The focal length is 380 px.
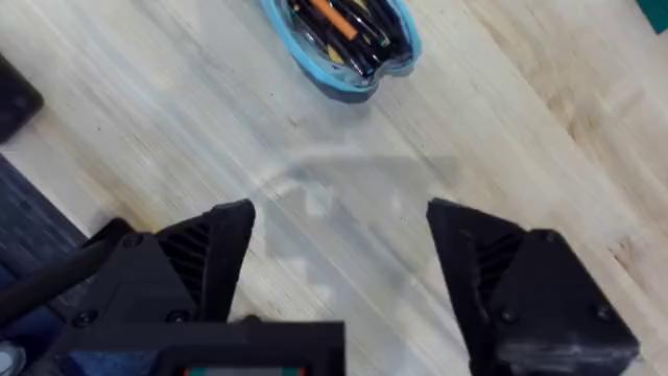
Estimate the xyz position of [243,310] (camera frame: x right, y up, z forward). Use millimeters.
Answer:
(-103, -139, 413)

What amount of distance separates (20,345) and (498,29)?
1.501 meters

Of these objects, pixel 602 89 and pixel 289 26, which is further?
pixel 602 89

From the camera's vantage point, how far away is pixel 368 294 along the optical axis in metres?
0.418

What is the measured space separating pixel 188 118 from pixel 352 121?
0.167 metres

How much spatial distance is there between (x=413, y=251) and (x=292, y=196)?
0.471 feet

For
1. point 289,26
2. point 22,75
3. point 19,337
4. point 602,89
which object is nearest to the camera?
point 289,26

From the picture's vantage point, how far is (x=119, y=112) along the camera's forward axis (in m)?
0.384

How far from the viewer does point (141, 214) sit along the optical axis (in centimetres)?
39.7

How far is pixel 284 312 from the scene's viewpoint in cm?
41.6

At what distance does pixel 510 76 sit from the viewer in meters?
0.398

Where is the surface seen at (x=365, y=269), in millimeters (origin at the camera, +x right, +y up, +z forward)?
(29, -95, 415)

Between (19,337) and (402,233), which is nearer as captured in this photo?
(402,233)

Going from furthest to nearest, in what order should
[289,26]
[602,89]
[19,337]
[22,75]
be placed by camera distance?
[19,337] → [602,89] → [22,75] → [289,26]

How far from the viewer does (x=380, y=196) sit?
0.406 meters

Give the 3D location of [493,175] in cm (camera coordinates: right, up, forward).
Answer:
(16.5, 0.7, 40.9)

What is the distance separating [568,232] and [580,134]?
0.108 metres

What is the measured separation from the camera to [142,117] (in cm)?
38.6

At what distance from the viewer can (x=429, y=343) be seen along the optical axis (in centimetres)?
42.8

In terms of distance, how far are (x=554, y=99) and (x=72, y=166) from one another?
0.505m

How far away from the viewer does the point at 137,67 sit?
0.381m

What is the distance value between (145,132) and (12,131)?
4.91 inches
